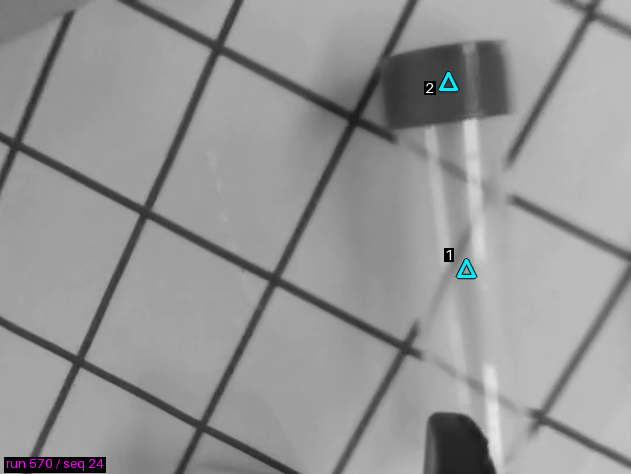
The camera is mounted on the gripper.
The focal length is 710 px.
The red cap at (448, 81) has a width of 1.8 centimetres.
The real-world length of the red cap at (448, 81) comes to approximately 3.1 centimetres.
